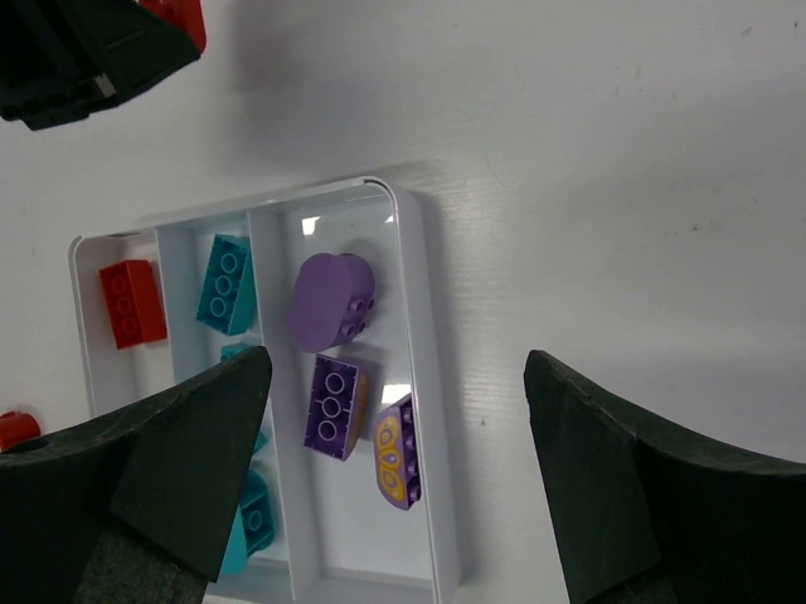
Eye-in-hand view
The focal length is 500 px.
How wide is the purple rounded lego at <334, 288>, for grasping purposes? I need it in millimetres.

around 49 millimetres

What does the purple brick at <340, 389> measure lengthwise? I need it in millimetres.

around 63 millimetres

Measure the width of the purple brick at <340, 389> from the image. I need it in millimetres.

around 36 millimetres

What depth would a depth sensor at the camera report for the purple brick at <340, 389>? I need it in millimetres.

around 320 millimetres

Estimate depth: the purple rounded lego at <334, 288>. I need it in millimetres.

around 298 millimetres

